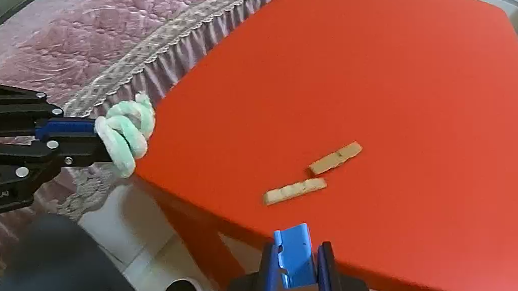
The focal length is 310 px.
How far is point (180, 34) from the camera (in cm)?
48.7
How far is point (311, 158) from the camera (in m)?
0.321
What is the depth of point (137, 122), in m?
0.159
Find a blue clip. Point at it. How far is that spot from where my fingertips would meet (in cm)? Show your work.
Where the fingertips would meet: pixel (296, 262), depth ~ 12.9 cm
Blue clip: pixel (293, 242), depth ~ 12.2 cm
Ahead = object depth - fingertip depth = 12.2 - 12.9 = -0.7 cm
Right of the fingertips ~ -0.1 cm
Down from the fingertips ~ -1.0 cm
Straight-line distance = sqrt(ahead**2 + right**2 + down**2) = sqrt((-0.7)**2 + (-0.1)**2 + (-1.0)**2) = 1.2 cm
